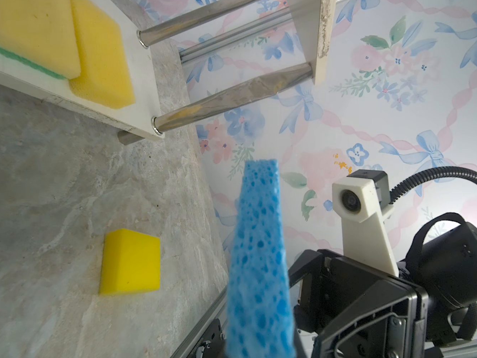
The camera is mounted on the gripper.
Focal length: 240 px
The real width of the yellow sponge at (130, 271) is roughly 8.2 centimetres.
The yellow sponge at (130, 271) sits 31.6 centimetres from the camera.
